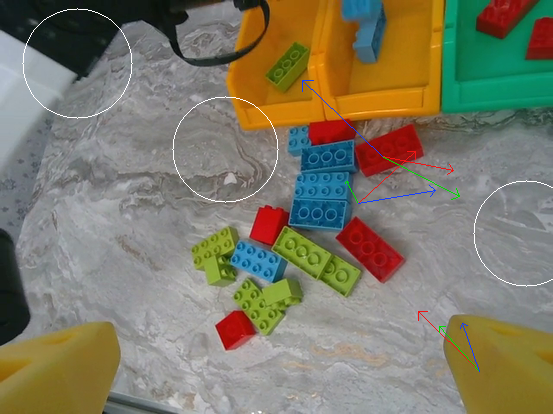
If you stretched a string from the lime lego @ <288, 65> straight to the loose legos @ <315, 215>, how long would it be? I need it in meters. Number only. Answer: 0.220
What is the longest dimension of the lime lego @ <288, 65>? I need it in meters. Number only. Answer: 0.065
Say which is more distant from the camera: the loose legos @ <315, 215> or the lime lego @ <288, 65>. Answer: lime lego
